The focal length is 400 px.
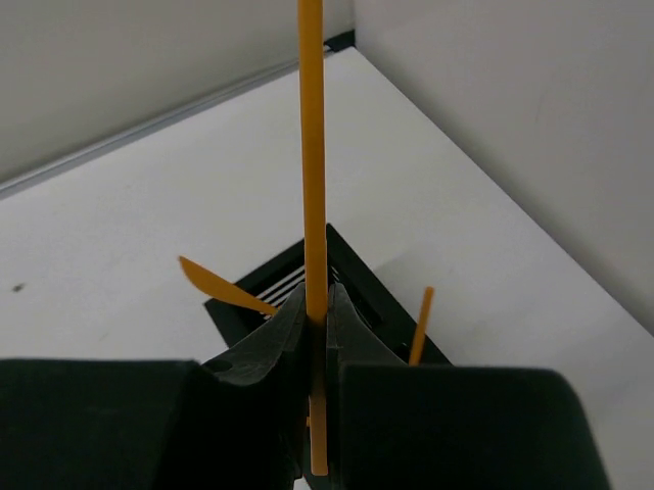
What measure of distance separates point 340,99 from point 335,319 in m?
0.494

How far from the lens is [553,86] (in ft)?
1.150

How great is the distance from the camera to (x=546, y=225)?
17.25 inches

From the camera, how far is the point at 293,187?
18.85 inches

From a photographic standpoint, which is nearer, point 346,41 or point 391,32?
point 391,32

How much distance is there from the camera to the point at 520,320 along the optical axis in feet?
1.248

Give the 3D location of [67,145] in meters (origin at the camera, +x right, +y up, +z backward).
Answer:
(-0.371, 0.134, -0.548)

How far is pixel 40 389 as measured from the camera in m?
0.032

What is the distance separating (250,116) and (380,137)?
18.0cm

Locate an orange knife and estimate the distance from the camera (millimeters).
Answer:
(217, 285), 257 millimeters

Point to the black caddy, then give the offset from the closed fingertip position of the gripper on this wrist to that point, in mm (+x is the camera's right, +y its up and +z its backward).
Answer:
[342, 260], offset (10, 6, -129)

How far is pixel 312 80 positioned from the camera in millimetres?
90

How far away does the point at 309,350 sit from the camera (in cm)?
10.5

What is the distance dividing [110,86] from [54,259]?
0.235 metres

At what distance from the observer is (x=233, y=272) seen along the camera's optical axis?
427 mm

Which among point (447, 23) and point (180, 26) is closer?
point (447, 23)

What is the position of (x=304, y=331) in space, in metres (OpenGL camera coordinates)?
(-0.008, -0.022, -0.099)

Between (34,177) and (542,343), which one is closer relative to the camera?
(542,343)

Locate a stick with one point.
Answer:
(419, 325)

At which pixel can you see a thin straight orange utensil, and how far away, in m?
(312, 153), 0.097 m

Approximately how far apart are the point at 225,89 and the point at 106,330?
37.5 cm
